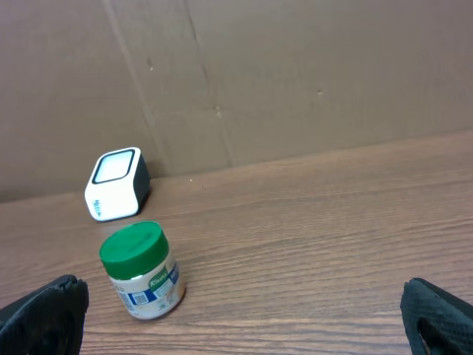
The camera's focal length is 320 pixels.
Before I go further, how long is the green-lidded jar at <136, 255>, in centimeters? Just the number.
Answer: 10.0
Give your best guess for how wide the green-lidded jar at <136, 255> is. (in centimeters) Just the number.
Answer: 6.4
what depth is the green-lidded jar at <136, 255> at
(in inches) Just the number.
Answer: 11.9
